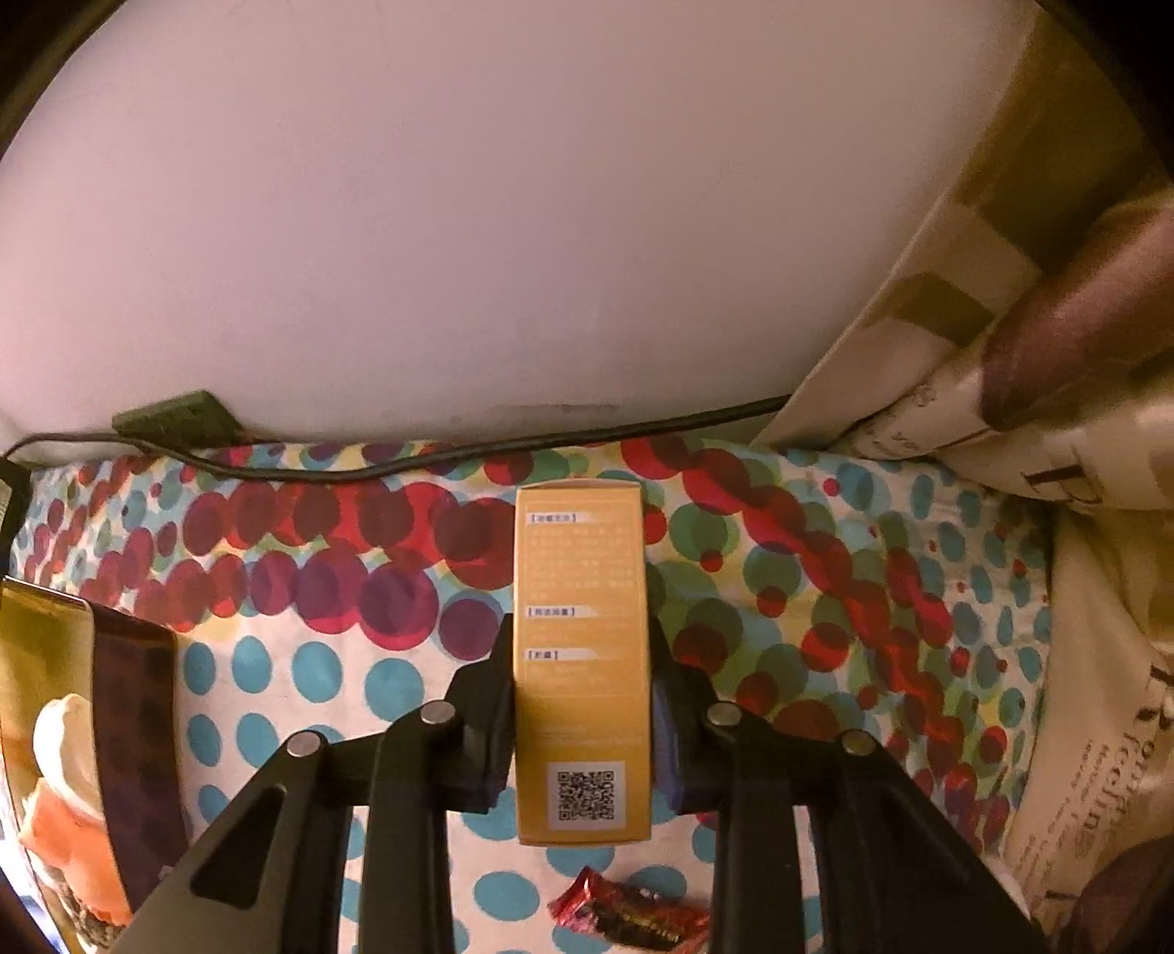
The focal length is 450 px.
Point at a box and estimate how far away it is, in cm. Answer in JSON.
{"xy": [580, 604], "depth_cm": 10.1}
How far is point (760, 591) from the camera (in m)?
0.167
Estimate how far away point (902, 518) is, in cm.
18.2
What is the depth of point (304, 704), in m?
0.140
